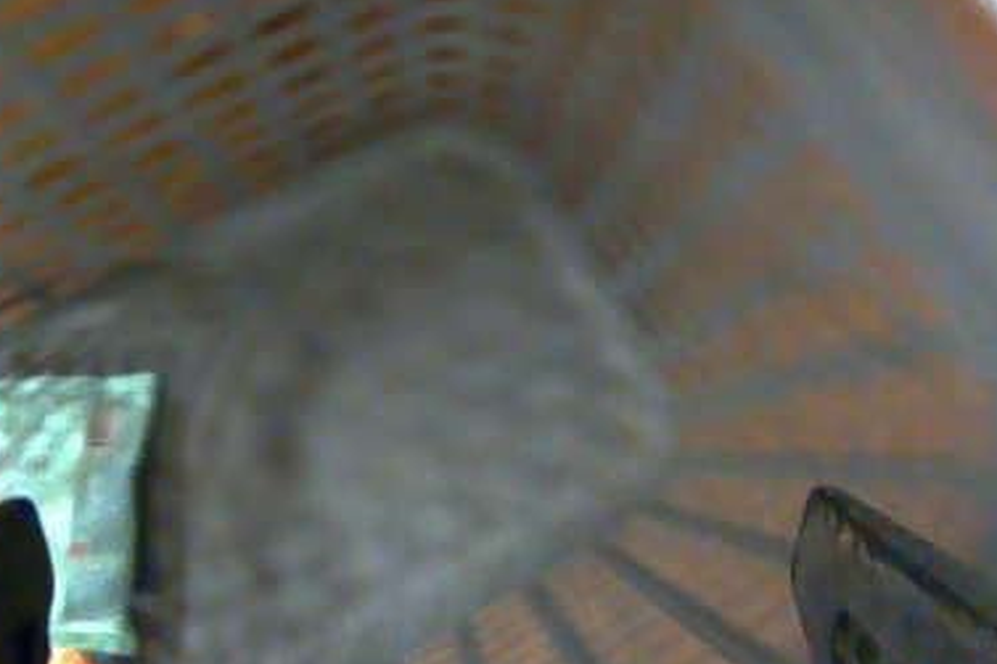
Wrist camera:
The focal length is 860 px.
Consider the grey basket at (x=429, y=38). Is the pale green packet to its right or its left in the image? left
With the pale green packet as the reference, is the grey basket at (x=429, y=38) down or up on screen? up
